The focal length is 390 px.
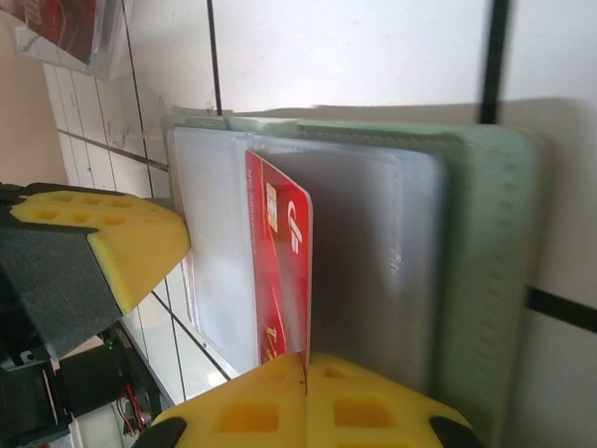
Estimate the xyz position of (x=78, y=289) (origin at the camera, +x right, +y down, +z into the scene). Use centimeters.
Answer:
(-8.0, 2.4, 14.2)

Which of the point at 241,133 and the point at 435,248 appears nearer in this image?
the point at 435,248

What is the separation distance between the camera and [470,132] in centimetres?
6.7

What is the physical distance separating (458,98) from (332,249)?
4.3cm

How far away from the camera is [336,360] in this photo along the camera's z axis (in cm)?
8.4

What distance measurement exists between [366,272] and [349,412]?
0.030m

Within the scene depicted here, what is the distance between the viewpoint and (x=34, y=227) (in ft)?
0.440

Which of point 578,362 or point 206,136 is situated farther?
point 206,136

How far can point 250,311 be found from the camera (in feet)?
0.437

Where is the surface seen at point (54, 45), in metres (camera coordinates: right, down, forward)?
(-0.146, -0.107, 0.233)

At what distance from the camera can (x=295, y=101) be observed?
0.104 meters

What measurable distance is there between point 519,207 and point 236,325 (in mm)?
109

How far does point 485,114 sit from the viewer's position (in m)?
0.065

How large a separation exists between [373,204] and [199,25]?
100 mm

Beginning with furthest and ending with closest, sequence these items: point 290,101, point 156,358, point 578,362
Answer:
point 156,358, point 290,101, point 578,362

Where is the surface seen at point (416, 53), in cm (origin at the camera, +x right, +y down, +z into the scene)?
(2.2, -3.1, 7.2)

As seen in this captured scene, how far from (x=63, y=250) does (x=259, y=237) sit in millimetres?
75

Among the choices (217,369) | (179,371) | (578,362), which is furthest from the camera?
(179,371)

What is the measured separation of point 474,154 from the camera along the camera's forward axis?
6.7 cm

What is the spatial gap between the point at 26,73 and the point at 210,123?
568mm

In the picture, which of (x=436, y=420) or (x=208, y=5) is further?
(x=208, y=5)

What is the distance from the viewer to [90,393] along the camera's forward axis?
0.387 m

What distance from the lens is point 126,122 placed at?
0.242 meters
